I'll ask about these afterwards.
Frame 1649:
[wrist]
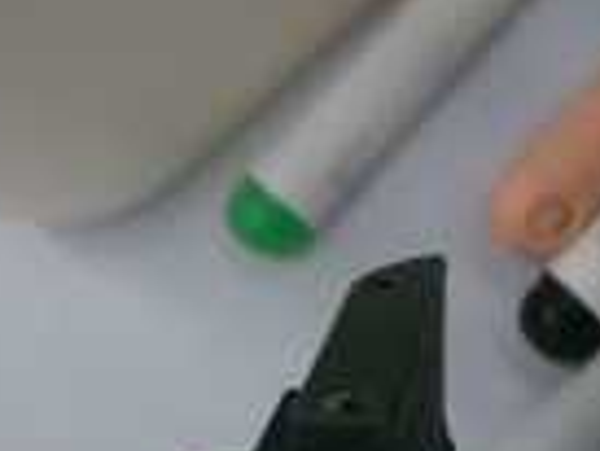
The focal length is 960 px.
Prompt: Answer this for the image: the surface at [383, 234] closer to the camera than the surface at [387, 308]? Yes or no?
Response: No.

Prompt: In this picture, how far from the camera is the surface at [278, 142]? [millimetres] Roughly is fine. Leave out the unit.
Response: 171

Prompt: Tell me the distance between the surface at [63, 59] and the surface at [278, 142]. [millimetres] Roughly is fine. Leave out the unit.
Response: 40

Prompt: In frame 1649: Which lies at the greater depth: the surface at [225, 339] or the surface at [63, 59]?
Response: surface at [225, 339]

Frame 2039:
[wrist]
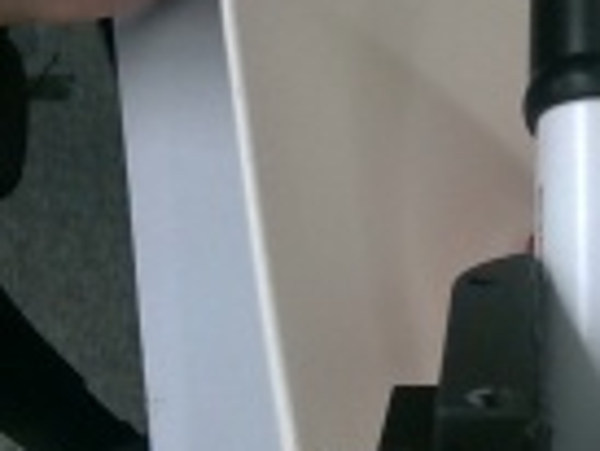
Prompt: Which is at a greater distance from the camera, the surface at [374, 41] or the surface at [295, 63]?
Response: surface at [374, 41]

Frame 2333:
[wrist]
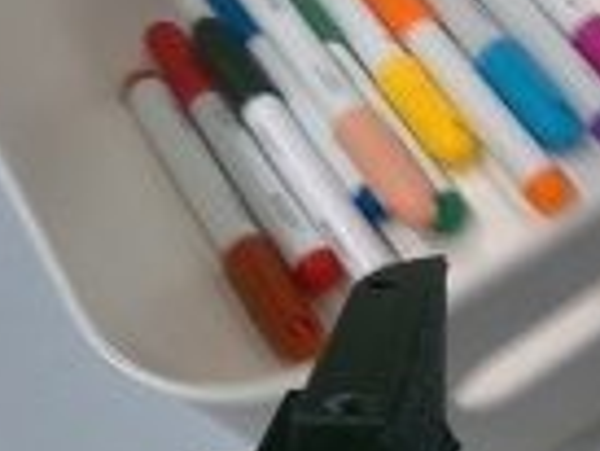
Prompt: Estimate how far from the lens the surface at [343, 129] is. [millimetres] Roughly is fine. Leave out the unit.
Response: 314

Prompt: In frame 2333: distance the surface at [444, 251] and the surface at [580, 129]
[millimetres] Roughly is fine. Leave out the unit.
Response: 61

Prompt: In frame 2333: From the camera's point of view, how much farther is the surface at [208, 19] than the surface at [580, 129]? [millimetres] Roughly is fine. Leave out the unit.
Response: 59

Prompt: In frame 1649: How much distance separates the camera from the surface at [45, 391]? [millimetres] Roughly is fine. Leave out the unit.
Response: 185

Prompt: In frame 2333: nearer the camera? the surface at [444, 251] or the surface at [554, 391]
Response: surface at [554, 391]

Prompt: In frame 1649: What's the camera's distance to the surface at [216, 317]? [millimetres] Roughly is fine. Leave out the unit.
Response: 178

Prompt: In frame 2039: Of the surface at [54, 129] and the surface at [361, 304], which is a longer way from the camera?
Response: surface at [54, 129]

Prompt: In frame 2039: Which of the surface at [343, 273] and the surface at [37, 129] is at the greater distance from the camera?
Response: surface at [37, 129]

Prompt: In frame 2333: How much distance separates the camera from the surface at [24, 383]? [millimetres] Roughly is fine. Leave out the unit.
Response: 349

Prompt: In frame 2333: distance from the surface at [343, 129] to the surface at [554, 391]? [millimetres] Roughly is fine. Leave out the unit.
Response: 126

